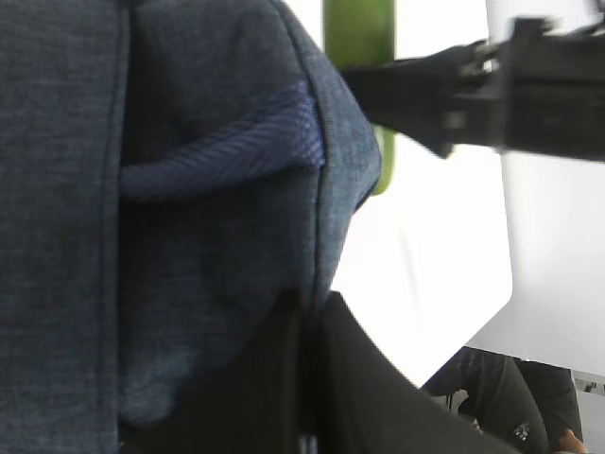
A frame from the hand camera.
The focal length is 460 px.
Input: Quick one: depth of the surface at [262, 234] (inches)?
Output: 4.5 inches.
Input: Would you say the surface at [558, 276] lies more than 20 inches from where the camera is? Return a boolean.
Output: True
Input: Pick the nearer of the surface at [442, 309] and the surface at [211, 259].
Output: The surface at [211, 259].
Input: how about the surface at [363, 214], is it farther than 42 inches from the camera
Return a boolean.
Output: False
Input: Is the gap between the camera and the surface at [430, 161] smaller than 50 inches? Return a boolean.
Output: True
